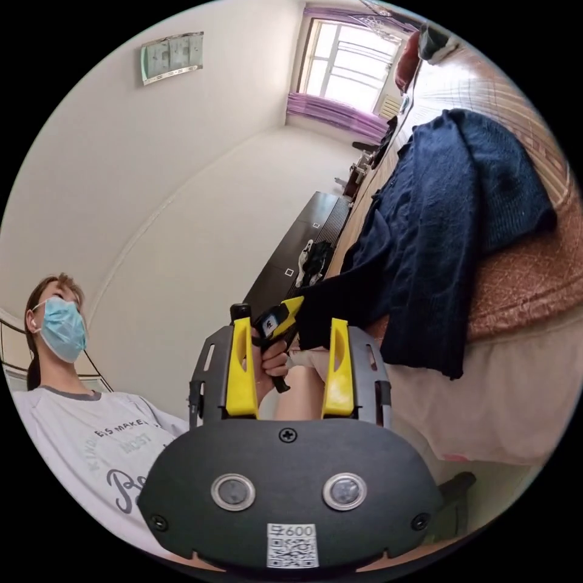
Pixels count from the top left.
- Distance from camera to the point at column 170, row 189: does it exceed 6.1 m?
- No
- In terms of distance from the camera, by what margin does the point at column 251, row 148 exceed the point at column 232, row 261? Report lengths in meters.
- About 0.99 m
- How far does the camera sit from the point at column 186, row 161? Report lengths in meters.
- About 2.76 m
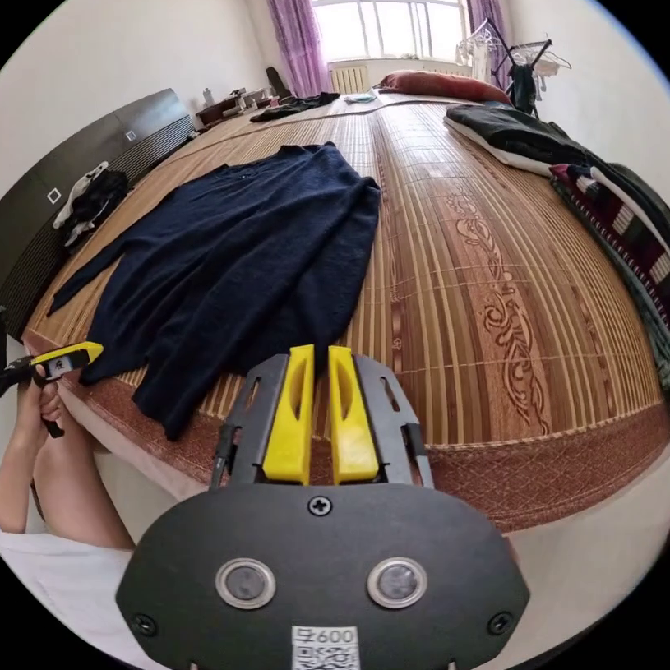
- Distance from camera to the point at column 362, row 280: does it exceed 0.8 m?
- No
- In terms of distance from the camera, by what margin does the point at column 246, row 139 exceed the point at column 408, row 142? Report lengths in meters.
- About 0.38 m
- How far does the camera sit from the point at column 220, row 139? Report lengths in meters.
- About 1.08 m
